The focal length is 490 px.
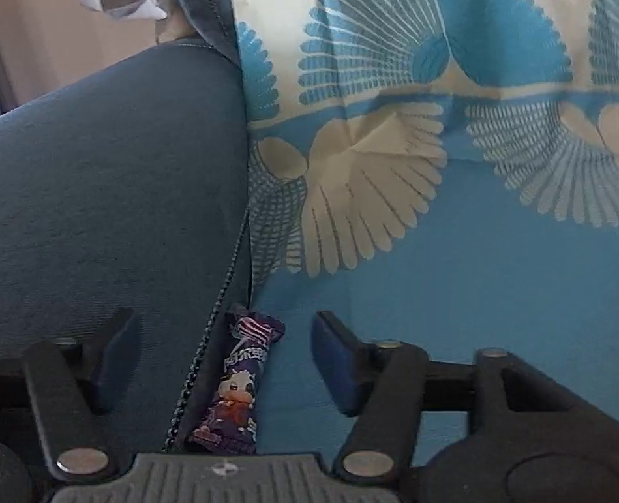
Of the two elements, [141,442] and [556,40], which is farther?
[556,40]

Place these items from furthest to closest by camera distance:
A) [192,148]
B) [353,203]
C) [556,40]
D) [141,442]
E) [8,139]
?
1. [556,40]
2. [353,203]
3. [192,148]
4. [8,139]
5. [141,442]

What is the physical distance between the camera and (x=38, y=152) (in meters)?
0.19

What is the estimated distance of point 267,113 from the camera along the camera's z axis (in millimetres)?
412

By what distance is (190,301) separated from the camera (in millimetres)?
239

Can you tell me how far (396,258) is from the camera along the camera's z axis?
0.34 m

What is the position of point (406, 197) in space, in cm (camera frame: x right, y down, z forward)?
(7.4, -3.9, 36.0)

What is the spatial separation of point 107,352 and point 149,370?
95 millimetres

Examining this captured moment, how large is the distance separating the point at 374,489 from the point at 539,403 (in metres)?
0.04

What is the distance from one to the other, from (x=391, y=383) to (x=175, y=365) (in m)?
0.15

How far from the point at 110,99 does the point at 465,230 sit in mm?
260

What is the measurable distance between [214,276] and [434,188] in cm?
18.7

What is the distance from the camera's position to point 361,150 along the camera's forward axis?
361mm

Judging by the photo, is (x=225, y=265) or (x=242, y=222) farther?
(x=242, y=222)

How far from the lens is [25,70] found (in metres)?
0.71

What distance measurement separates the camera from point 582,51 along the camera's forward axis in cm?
38.6

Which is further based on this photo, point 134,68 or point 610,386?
point 134,68

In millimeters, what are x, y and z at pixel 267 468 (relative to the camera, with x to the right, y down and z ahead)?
(-5, 31, 63)

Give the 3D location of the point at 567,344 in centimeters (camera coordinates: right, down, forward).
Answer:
(14.7, 5.5, 24.4)

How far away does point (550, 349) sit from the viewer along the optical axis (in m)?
0.24

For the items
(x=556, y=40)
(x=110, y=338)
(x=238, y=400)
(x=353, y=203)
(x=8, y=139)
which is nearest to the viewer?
(x=110, y=338)

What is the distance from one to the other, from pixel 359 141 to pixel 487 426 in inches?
12.99

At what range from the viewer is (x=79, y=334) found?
143 millimetres
